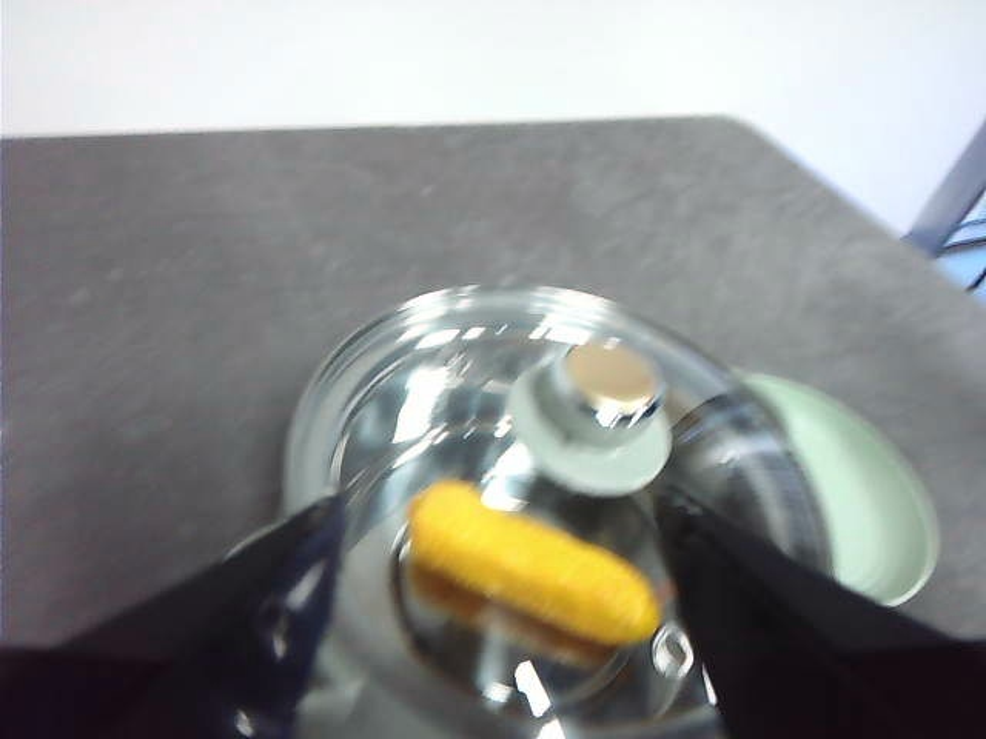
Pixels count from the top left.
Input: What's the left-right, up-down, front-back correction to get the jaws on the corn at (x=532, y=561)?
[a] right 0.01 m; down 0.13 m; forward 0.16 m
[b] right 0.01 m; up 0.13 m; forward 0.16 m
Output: a
